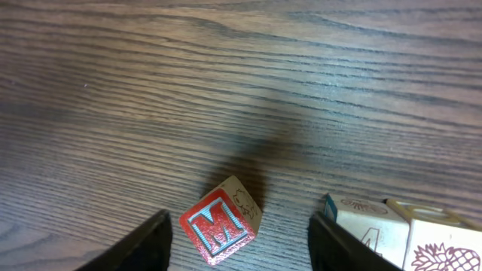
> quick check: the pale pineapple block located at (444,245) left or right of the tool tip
right
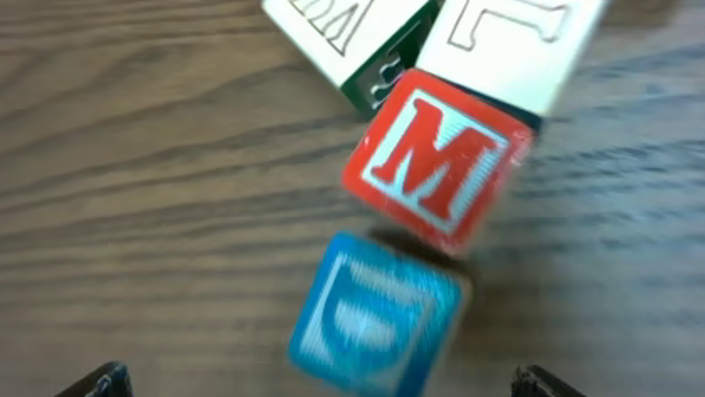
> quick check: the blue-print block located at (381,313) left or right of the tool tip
right
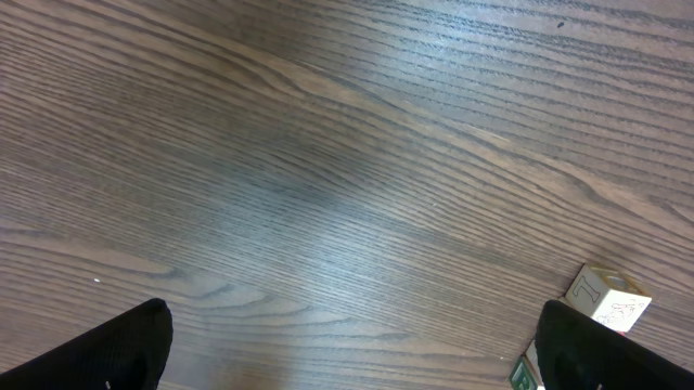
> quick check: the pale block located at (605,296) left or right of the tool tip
right
